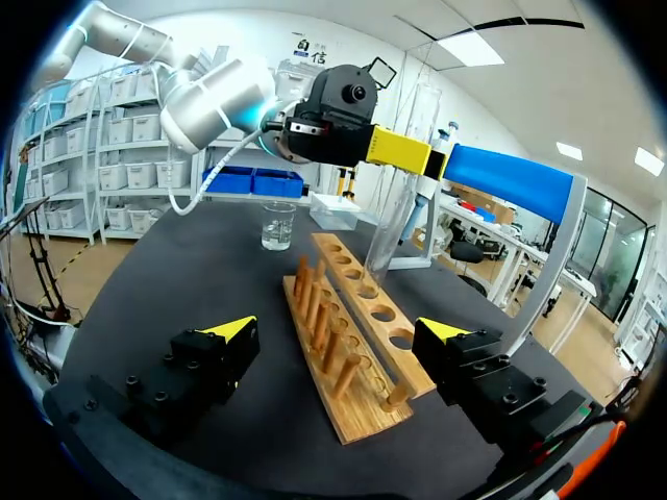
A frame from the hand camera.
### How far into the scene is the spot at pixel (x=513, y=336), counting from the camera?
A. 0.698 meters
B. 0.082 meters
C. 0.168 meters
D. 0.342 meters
C. 0.168 meters

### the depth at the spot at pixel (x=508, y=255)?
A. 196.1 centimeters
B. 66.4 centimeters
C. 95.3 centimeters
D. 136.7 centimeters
D. 136.7 centimeters

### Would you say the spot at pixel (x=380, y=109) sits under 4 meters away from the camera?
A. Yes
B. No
A. Yes

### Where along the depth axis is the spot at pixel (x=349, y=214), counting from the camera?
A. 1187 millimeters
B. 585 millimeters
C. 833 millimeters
B. 585 millimeters

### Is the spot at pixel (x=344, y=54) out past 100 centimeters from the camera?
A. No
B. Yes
B. Yes

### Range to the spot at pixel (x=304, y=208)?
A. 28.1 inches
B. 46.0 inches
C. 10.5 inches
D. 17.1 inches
A. 28.1 inches

